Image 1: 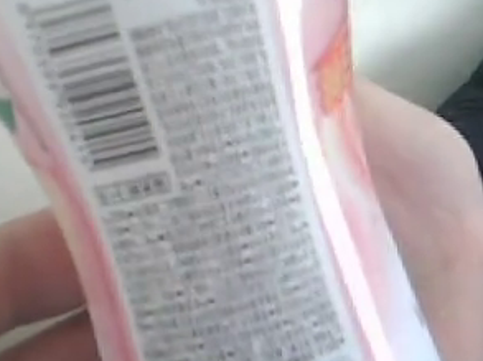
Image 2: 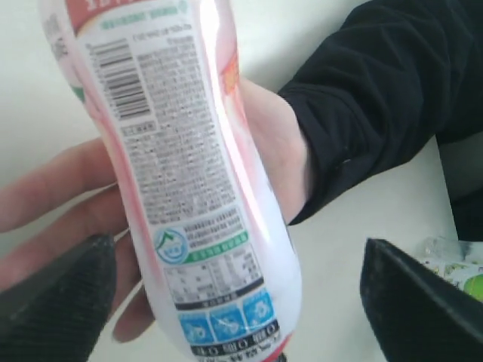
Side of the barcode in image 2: left.
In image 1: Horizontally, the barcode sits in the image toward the left.
